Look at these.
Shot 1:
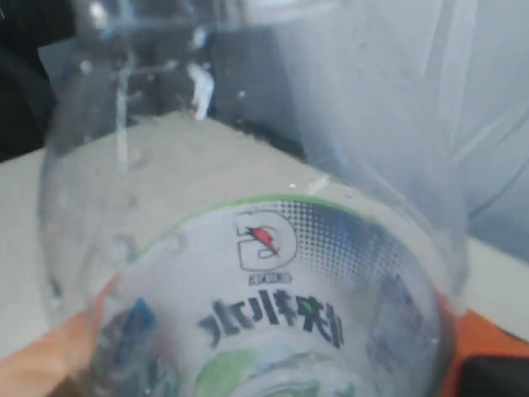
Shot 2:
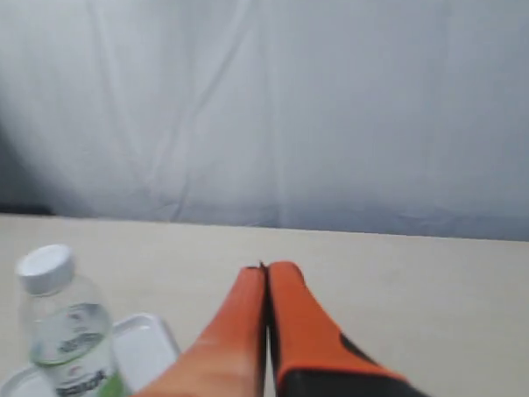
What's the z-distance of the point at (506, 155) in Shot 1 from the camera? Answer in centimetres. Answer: Maybe 52 centimeters.
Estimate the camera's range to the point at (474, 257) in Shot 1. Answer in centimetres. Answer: The point at (474, 257) in Shot 1 sits about 48 centimeters away.
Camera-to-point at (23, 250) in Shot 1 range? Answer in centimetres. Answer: Roughly 52 centimeters from the viewpoint.
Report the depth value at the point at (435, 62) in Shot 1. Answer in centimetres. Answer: I'd say 54 centimeters.
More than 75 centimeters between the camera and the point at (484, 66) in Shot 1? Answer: No
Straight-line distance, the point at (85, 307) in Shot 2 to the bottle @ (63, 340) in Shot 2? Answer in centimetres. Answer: ~3 centimeters
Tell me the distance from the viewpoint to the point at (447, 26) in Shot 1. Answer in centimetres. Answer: About 51 centimeters.
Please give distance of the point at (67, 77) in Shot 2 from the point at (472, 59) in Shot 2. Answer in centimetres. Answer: My estimate is 65 centimeters.
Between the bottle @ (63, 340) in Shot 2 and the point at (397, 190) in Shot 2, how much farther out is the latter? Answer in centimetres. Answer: My estimate is 33 centimeters.
